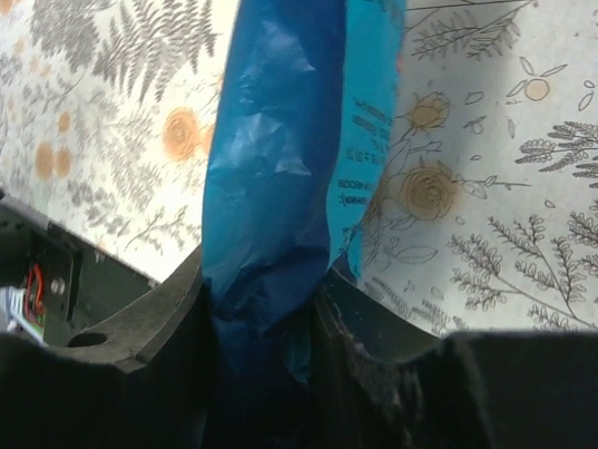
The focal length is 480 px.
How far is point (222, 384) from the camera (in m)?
0.098
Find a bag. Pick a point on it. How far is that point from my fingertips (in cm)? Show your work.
Where the fingertips would meet: pixel (256, 251), depth ≈ 14.9 cm
Bag: pixel (312, 66), depth ≈ 9.6 cm
Ahead = object depth - fingertip depth = 9.6 - 14.9 = -5.3 cm
Right of the fingertips ≈ 1.1 cm
Down from the fingertips ≈ -4.3 cm
Total distance = √(ahead² + right² + down²) = √((-5.3)² + 1.1² + (-4.3)²) = 6.9 cm
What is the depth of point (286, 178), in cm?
9.4
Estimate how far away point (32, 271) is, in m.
0.483
